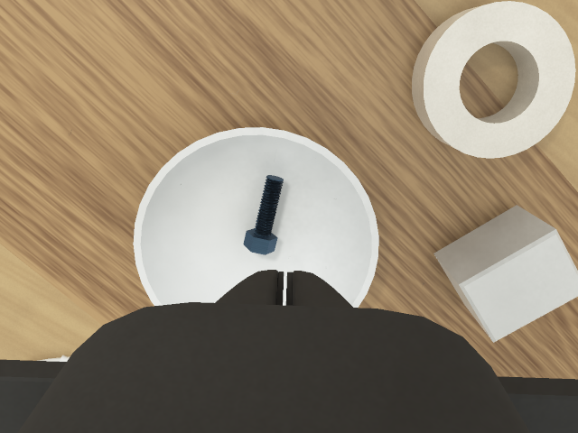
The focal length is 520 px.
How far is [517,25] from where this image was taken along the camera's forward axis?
202 millimetres

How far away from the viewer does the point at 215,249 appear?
0.242m

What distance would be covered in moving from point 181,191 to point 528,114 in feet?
0.486

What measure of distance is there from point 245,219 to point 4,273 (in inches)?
4.67

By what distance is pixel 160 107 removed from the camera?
0.744ft

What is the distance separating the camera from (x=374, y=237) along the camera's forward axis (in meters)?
0.220

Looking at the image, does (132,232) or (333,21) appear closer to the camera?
(333,21)

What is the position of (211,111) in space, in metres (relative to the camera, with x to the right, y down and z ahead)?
(-0.034, -0.046, 0.228)

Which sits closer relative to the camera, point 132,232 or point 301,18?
point 301,18

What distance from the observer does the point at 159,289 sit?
228 millimetres

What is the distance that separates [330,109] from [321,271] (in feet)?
0.243

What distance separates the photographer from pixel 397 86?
8.91 inches

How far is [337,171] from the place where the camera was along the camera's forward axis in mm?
214

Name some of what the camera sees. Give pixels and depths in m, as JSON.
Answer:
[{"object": "bowl", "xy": [225, 205], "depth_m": 0.236}, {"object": "bolt", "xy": [265, 218], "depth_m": 0.227}, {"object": "block", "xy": [510, 271], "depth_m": 0.211}]

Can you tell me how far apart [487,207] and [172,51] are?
0.158 metres

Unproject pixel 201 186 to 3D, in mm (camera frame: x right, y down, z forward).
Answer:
(-38, -13, 230)

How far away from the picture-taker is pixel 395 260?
0.250 meters
